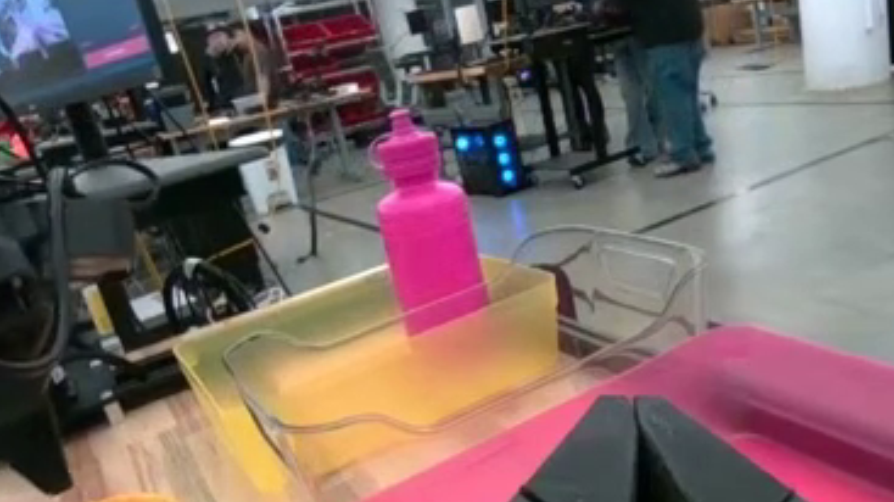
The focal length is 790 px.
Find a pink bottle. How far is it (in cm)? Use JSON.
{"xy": [422, 213], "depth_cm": 60.7}
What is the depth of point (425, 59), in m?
5.878
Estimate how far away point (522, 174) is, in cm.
543.3
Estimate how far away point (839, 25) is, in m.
5.764
